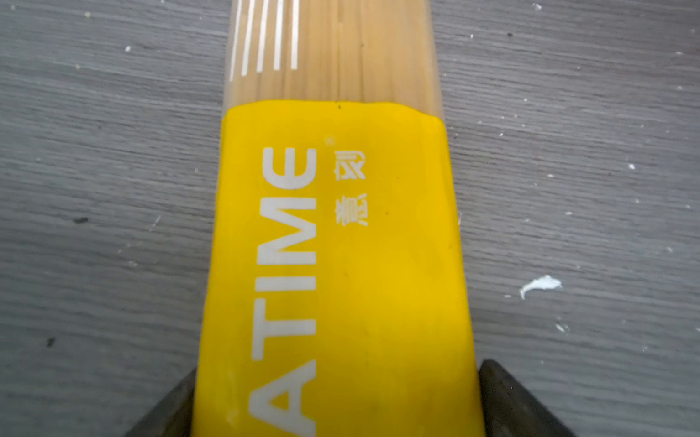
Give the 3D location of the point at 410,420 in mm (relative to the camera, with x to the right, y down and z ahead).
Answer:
(14, 42, 71)

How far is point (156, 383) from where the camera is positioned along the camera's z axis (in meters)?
0.10

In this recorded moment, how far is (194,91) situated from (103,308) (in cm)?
8.2

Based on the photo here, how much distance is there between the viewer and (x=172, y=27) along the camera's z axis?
13.1 centimetres

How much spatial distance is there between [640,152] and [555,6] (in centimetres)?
7.3

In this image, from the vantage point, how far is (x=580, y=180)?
12.0cm

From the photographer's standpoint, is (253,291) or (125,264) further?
(125,264)

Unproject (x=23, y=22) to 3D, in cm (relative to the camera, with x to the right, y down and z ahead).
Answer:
(-14.3, -8.0, 12.9)

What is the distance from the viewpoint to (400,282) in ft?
0.26

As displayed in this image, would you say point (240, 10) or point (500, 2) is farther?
point (500, 2)

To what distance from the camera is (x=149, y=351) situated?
10.0 cm

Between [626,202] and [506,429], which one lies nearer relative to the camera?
[506,429]

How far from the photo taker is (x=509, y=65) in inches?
5.19

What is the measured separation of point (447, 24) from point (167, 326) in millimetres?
159

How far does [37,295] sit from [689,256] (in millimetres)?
229

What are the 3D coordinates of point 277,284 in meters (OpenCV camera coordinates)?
(-0.018, 0.015, 0.078)

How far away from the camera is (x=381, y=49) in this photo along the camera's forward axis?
10.1 cm

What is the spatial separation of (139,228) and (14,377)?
0.05m

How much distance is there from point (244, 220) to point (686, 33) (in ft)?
0.68

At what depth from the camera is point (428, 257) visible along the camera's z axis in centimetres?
8.4

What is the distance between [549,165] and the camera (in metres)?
0.12

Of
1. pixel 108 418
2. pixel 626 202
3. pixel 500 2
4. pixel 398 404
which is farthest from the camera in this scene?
pixel 500 2

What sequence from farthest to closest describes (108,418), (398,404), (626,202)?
(626,202), (108,418), (398,404)
